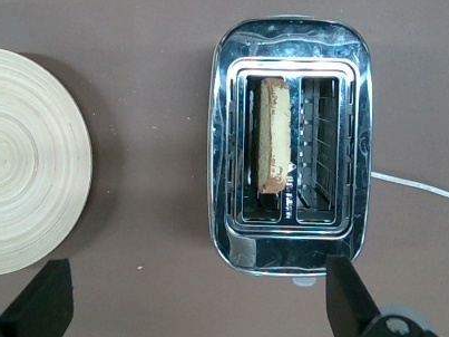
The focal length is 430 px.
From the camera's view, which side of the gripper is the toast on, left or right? Right.
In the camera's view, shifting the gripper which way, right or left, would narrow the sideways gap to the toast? Right.
